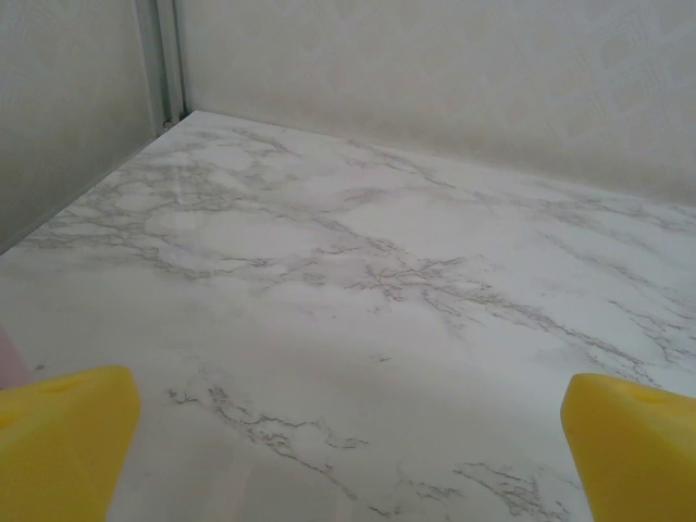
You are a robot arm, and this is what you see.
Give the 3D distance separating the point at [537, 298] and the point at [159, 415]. 24.3 cm.
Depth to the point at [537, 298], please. 29.2 cm.
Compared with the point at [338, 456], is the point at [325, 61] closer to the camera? Nope.
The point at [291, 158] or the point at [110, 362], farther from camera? The point at [291, 158].
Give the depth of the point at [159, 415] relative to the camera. 19.5 cm.
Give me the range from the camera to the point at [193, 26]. 45.4 cm.
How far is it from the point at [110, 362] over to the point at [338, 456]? 12.3 cm.
